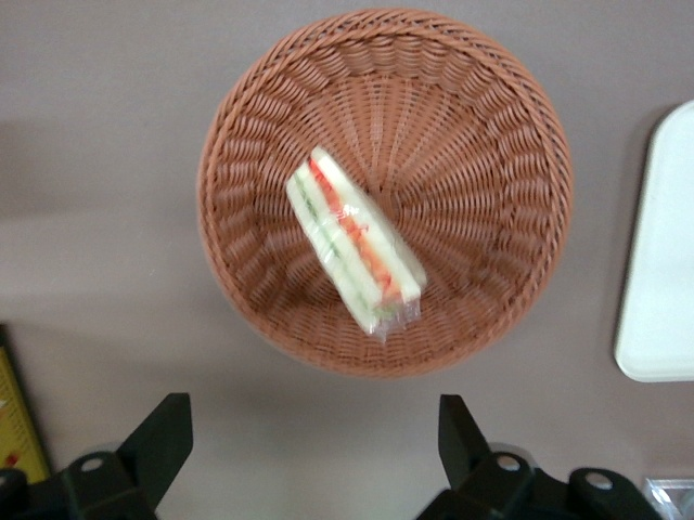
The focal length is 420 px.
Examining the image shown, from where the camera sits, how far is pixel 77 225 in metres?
0.402

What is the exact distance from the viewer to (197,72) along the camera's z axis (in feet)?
1.154

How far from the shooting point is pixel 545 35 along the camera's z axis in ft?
1.092

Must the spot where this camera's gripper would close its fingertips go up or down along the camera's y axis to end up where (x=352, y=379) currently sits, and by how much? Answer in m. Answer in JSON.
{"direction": "down", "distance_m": 0.070}

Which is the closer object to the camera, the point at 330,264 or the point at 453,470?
the point at 453,470

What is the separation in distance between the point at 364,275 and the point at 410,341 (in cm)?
13.3

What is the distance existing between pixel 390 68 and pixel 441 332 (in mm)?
230

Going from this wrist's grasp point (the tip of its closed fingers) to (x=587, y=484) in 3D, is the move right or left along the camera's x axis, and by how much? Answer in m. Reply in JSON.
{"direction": "right", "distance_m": 0.066}

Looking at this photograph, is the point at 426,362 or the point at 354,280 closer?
the point at 354,280

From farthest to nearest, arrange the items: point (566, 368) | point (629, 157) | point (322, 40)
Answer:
1. point (566, 368)
2. point (629, 157)
3. point (322, 40)

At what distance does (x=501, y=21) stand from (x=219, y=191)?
0.859 feet

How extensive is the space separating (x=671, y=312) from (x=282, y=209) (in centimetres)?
38.9

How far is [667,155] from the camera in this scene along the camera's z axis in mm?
358

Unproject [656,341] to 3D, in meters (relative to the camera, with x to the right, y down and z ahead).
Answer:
(0.309, 0.077, 0.420)

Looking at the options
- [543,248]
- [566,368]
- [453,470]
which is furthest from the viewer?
[566,368]

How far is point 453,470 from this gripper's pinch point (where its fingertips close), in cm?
5.8

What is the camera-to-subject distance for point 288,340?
0.378 meters

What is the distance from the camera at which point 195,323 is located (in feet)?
1.425

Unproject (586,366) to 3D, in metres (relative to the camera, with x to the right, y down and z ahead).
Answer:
(0.246, 0.105, 0.435)

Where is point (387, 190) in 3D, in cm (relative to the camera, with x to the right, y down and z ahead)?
(3.3, -6.6, 36.7)

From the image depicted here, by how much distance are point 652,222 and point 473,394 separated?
239 mm

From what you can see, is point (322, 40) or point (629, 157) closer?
point (322, 40)

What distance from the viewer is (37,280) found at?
42.3cm

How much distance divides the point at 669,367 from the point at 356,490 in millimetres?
368

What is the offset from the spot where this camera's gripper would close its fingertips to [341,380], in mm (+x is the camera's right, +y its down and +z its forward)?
(3, 71, 288)

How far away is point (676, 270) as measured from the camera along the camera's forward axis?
0.394 m

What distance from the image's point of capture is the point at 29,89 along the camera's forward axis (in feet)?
1.185
